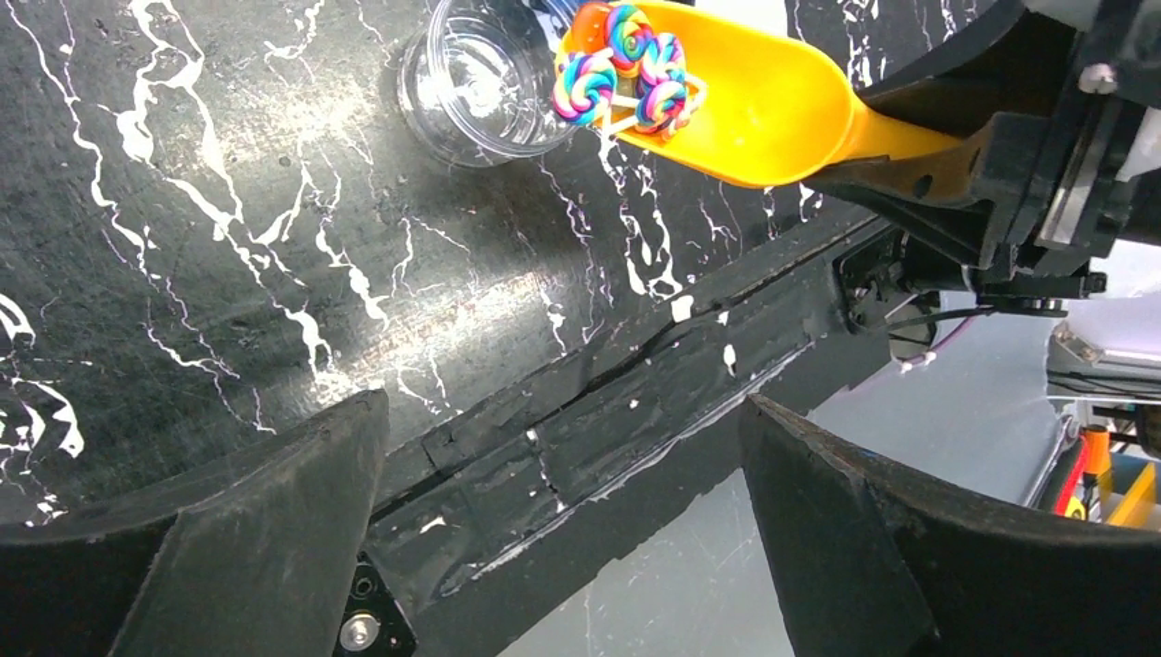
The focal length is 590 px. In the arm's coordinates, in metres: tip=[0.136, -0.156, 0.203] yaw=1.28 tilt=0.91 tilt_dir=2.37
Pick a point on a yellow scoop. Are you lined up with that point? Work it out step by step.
Yellow scoop: at (783, 122)
Spot straight below the gripper: (379, 337)
Offset right in the image ≈ 0.136 m
Offset up in the image ≈ 0.098 m
Image right, in the arm's axes = (cos(yaw), sin(yaw)) = (cos(1.28), sin(1.28)) = (0.287, 0.958)
Image up, in the arm's axes = (-sin(yaw), cos(yaw)) = (-0.958, 0.287)
Move = offset right × image right + offset up × image up = 0.136 × (0.287, 0.958) + 0.098 × (-0.958, 0.287) = (-0.055, 0.158) m
Goal = tip + move = (0.136, -0.156) + (-0.055, 0.158) = (0.081, 0.002) m
Distance to move = √((-0.055)² + 0.158²) = 0.167 m
Lined up (within 0.02 m)? 0.167 ≥ 0.02, so no
